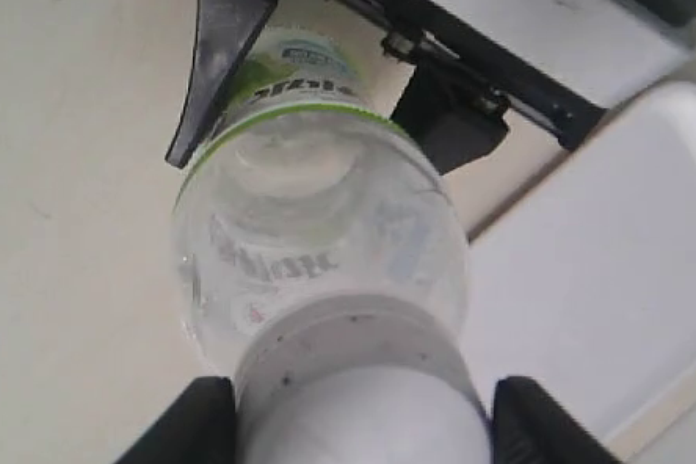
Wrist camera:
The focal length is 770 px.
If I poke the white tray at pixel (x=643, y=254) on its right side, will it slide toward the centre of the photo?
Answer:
Yes.
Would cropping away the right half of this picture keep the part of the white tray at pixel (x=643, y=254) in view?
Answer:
No.
